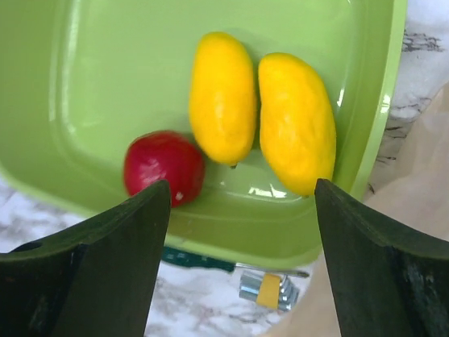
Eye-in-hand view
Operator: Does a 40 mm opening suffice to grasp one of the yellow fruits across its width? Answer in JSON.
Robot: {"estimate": false}
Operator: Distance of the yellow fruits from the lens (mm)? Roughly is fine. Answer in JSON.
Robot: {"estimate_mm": 264}
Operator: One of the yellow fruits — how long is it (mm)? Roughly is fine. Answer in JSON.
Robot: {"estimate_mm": 113}
